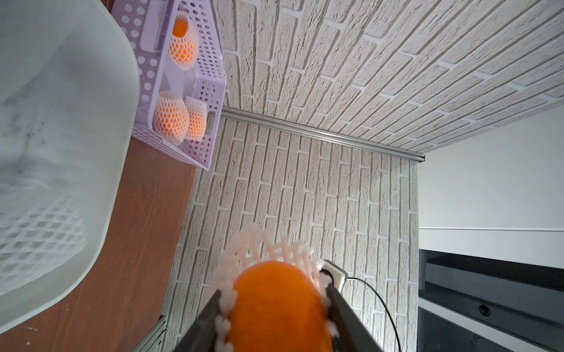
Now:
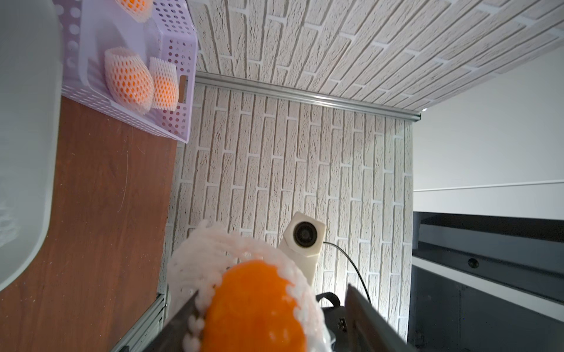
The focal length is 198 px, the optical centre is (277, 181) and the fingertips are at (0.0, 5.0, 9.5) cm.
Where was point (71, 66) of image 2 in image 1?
[140, 114]
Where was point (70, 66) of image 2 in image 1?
[140, 113]
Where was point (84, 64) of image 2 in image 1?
[152, 112]
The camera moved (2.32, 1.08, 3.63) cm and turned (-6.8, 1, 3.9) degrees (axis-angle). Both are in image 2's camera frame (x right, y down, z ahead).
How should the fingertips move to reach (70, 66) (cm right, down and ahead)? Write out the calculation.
In image 1: (140, 113)
Lens distortion: small
With the camera's turn undone = (140, 113) rotated by (6.8, -1, -3.9) degrees = (123, 95)
Parallax in x = 123 - 70 = 53 px
Pixels from centre = 123 - 277 = -154 px
Depth = (focal length * move right - pixels from centre * move ahead) / parallax = (198 * 2.32 - (-154) * 3.63) / 53 = (459.36 - (-559.02)) / 53 = 1018.38 / 53 = 19.2 cm
Right of the camera ~ -20.0 cm
Down from the camera ~ -10.6 cm
Offset = (right, down, depth) - fingertips = (-20.0, -10.6, 19.2) - (0.0, 5.0, 9.5) = (-20.0, -15.6, 9.7) cm
If I closed now, would that point be between the fingertips? no
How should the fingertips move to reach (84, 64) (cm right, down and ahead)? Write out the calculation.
In image 1: (152, 112)
Lens distortion: small
With the camera's turn undone = (152, 112) rotated by (6.8, -1, -3.9) degrees = (135, 93)
Parallax in x = 135 - 84 = 51 px
Pixels from centre = 135 - 277 = -142 px
Depth = (focal length * move right - pixels from centre * move ahead) / parallax = (198 * 2.32 - (-142) * 3.63) / 51 = (459.36 - (-515.46)) / 51 = 974.82 / 51 = 19.1 cm
Right of the camera ~ -18.6 cm
Down from the camera ~ -10.7 cm
Offset = (right, down, depth) - fingertips = (-18.6, -10.7, 19.1) - (0.0, 5.0, 9.5) = (-18.6, -15.7, 9.6) cm
If I closed now, would that point be between the fingertips? no
